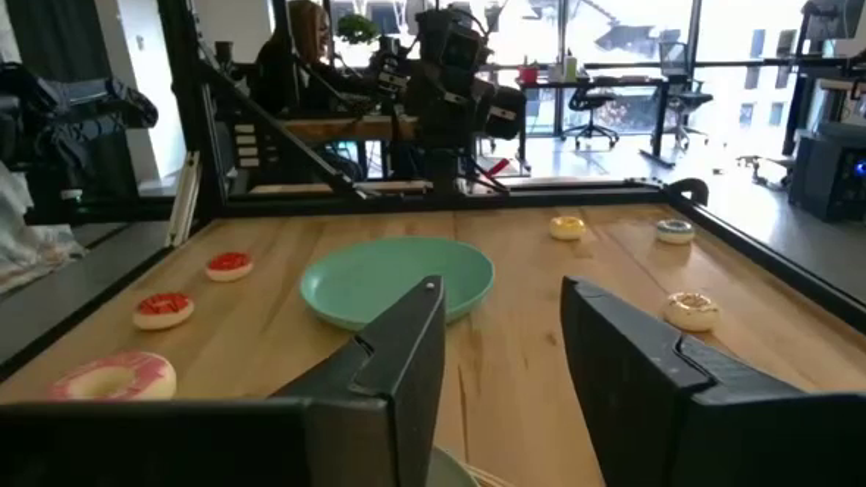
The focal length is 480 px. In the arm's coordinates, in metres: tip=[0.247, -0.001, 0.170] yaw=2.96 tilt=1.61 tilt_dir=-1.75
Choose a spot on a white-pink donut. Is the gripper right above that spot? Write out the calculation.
White-pink donut: pixel (132, 376)
Where the gripper would land: below the picture
Offset right in the picture ~ -0.258 m
Offset up in the picture ~ 0.188 m
Picture right, in the arm's axes = (cos(yaw), sin(yaw)) = (cos(2.96), sin(2.96)) = (-0.984, 0.181)
Picture up, in the arm's axes = (-sin(yaw), cos(yaw)) = (-0.181, -0.984)
Move = offset right * picture right + offset up * picture up = -0.258 * (-0.984, 0.181) + 0.188 * (-0.181, -0.984) = (0.220, -0.232) m
New position = tip + move = (0.247, -0.001) + (0.220, -0.232) = (0.467, -0.233) m
Length of the move = sqrt(0.220**2 + (-0.232)**2) = 0.320 m
Lined up (within 0.02 m)? 0.320 >= 0.02, so no
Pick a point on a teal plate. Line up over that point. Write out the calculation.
Teal plate: pixel (363, 276)
Where the gripper would land: below the picture
Offset right in the picture ~ -0.135 m
Offset up in the picture ~ 0.388 m
Picture right, in the arm's axes = (cos(yaw), sin(yaw)) = (cos(2.96), sin(2.96)) = (-0.984, 0.181)
Picture up, in the arm's axes = (-sin(yaw), cos(yaw)) = (-0.181, -0.984)
Move = offset right * picture right + offset up * picture up = -0.135 * (-0.984, 0.181) + 0.388 * (-0.181, -0.984) = (0.063, -0.406) m
New position = tip + move = (0.247, -0.001) + (0.063, -0.406) = (0.310, -0.407) m
Length of the move = sqrt(0.063**2 + (-0.406)**2) = 0.411 m
Lined up already (within 0.02 m)? 0.411 >= 0.02, so no
